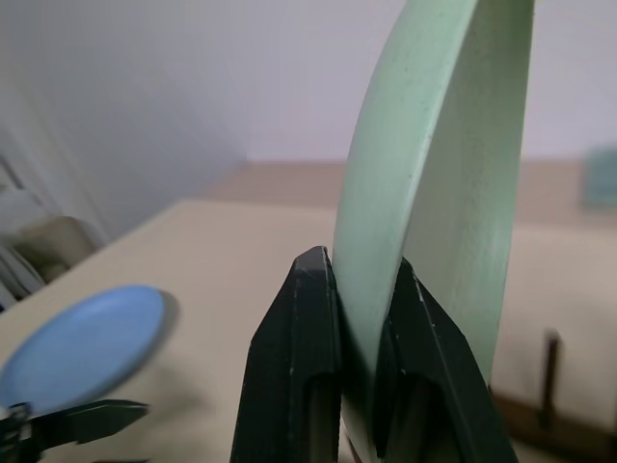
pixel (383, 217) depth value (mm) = 61
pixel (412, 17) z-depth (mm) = 70
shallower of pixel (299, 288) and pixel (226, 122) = pixel (299, 288)
